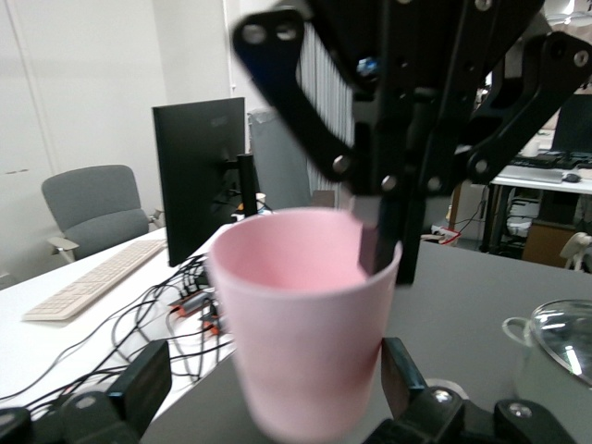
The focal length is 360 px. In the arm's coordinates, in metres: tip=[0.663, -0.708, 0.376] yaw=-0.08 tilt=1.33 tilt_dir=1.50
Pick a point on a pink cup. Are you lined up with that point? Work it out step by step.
Pink cup: pixel (307, 314)
Going straight down, the gripper lands: below the image
Gap right in the image: about 0.014 m
Gap up in the image: about -0.035 m (measured in the arm's xy plane; from this camera angle, the point appears above the landing spot)
Image right, in the arm's axes = (cos(yaw), sin(yaw)) = (cos(-0.08), sin(-0.08)) = (0.997, -0.080)
Image up, in the arm's axes = (-sin(yaw), cos(yaw)) = (0.080, 0.997)
Move = gap right * image right + gap up * image up = 0.014 * (0.997, -0.080) + (-0.035) * (0.080, 0.997) = (0.011, -0.036) m
New position = tip + move = (0.663, -0.708) + (0.011, -0.036) = (0.674, -0.744) m
Distance to move = sqrt(0.011^2 + (-0.036)^2) = 0.038 m
Lined up (within 0.02 m)? 0.038 >= 0.02, so no
